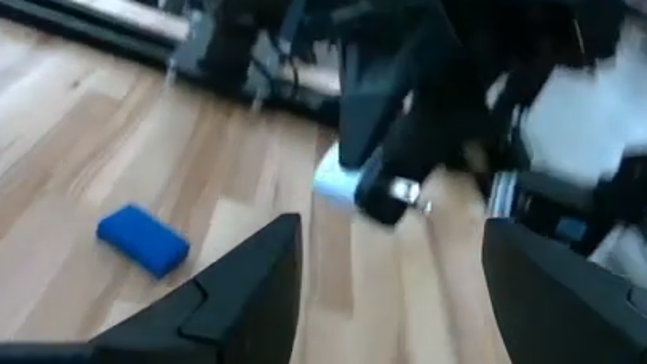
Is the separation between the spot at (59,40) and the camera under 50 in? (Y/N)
Y.
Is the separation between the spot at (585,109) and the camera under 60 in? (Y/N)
N.
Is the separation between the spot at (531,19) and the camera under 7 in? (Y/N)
N.
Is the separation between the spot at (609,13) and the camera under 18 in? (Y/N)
Y.
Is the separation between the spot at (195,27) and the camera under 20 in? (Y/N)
N.
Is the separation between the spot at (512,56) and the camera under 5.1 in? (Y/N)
N.
